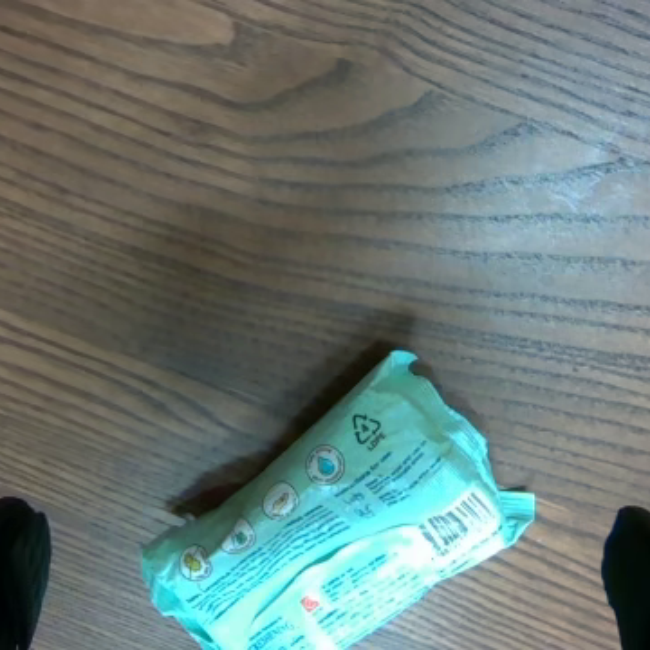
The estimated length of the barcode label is 2.4 cm.
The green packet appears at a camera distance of 19.3 cm.
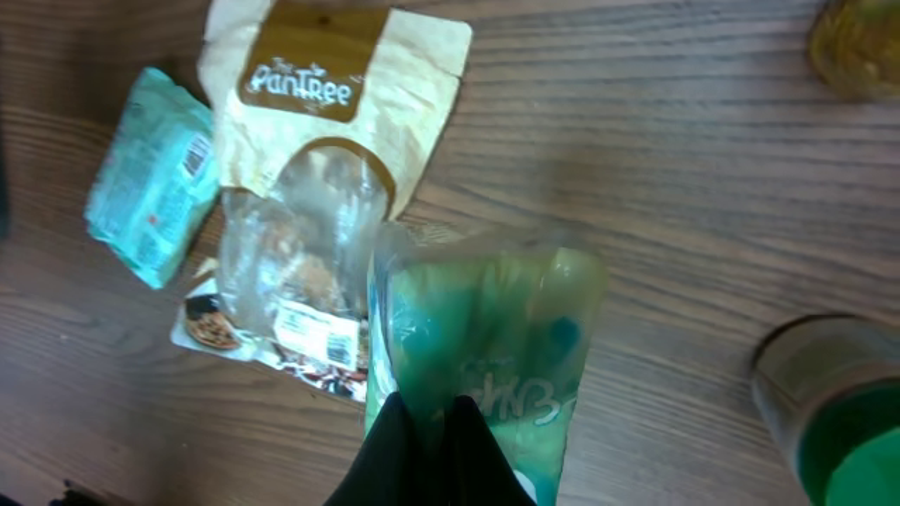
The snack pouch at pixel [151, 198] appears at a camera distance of 29.7 cm.
